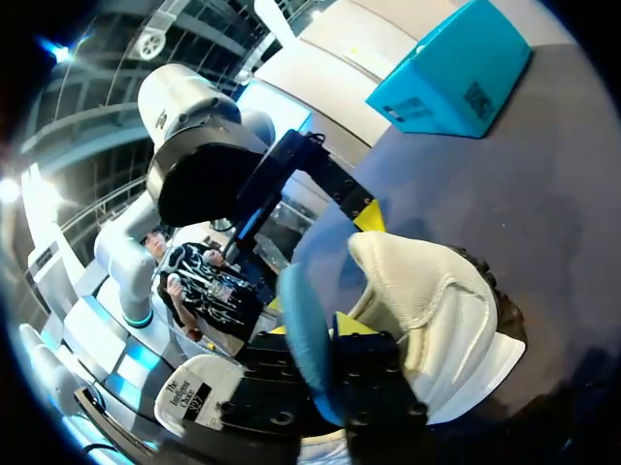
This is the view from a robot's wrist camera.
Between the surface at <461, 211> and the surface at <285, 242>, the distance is 236.8 centimeters.
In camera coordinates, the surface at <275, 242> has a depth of 248.4 centimeters.
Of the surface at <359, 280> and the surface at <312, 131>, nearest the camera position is the surface at <359, 280>.
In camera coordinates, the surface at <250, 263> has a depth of 17.1 centimeters.
